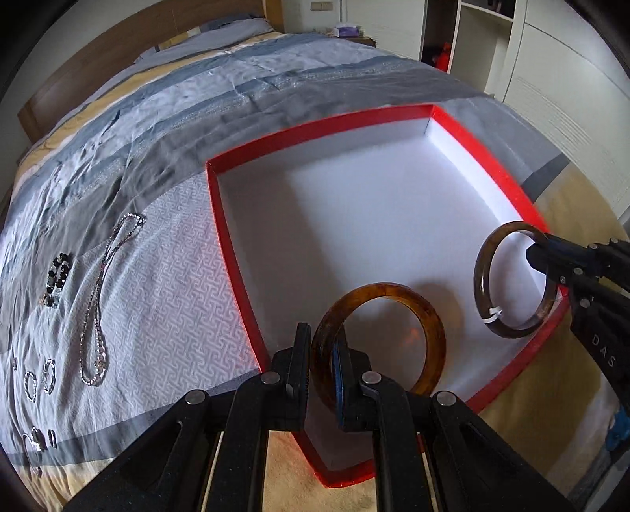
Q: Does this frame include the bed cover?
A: yes
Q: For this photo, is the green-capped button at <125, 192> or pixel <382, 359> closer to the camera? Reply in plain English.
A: I don't see any green-capped button in this image.
